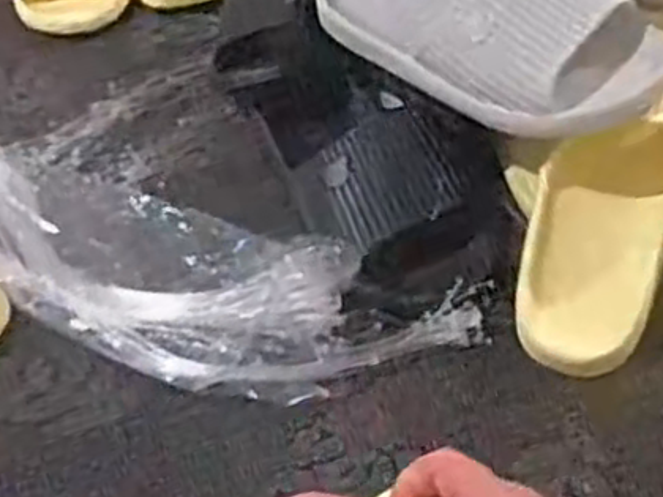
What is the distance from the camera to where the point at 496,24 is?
0.632m

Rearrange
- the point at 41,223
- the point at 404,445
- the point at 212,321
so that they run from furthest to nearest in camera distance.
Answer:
the point at 41,223, the point at 212,321, the point at 404,445

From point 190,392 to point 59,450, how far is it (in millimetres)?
85

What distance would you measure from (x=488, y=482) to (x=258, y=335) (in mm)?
233

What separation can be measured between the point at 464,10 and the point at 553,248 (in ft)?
0.517

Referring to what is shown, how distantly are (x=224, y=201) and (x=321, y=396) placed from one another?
0.632ft

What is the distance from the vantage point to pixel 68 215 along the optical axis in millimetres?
770

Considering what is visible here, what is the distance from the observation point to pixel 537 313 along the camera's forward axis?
0.634 meters

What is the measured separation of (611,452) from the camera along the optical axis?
0.590 metres

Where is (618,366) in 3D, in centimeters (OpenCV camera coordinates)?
(17.5, 7.2, 61.8)

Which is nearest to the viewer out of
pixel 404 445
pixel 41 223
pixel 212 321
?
pixel 404 445

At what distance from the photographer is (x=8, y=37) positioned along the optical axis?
0.939m

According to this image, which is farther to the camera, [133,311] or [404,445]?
[133,311]

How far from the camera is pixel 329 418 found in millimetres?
634

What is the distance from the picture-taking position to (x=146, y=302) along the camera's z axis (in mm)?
704

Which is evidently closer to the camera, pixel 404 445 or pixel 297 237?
pixel 404 445

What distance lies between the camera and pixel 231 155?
0.806 m

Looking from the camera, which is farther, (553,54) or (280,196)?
(280,196)

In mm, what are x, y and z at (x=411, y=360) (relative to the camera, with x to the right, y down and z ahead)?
(50, 71, 652)

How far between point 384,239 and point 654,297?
179 mm

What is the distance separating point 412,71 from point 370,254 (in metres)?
0.123

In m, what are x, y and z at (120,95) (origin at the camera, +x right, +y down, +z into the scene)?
(-0.169, -0.124, 0.869)

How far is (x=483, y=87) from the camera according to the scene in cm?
63.6
